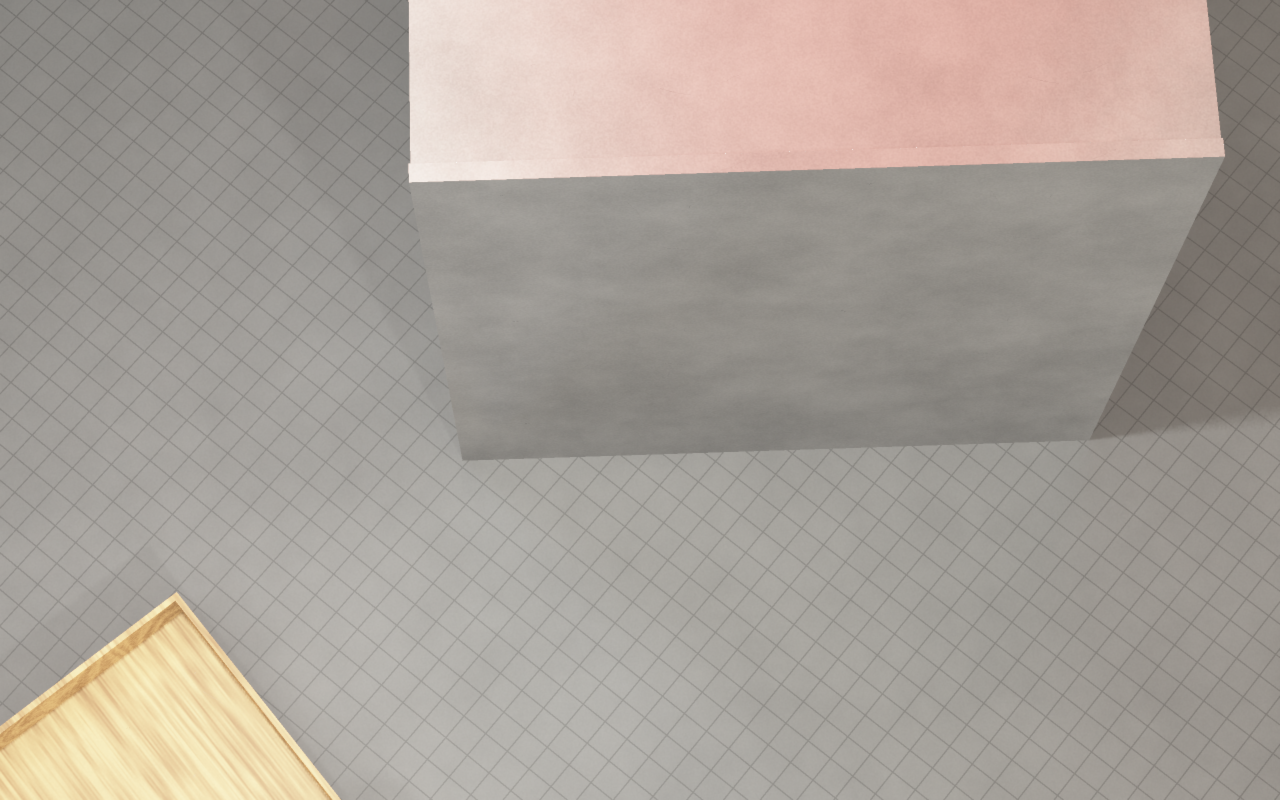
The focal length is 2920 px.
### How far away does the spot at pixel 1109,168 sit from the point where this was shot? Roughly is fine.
Around 91 centimeters.

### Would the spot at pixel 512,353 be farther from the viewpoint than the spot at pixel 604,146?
Yes.

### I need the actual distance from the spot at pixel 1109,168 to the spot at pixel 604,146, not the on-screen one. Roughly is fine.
Around 16 centimeters.

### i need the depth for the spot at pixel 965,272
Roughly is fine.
Around 100 centimeters.

